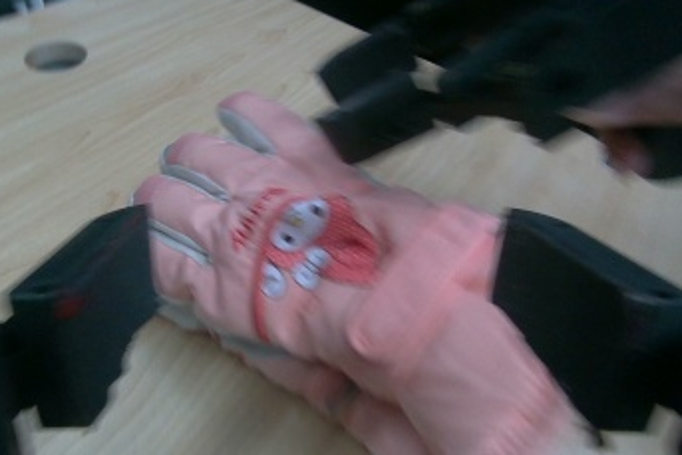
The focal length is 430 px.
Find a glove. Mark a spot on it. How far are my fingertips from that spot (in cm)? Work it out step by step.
Where the fingertips would meet: pixel (323, 241), depth ~ 11.2 cm
Glove: pixel (327, 271), depth ~ 16.0 cm
Forward = object depth - fingertip depth = 16.0 - 11.2 = 4.8 cm
Right of the fingertips ~ 0.6 cm
Down from the fingertips ~ 1.4 cm
Total distance = sqrt(forward**2 + right**2 + down**2) = sqrt(4.8**2 + 0.6**2 + 1.4**2) = 5.0 cm
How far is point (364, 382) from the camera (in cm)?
15.5
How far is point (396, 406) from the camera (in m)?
0.172
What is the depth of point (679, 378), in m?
0.061
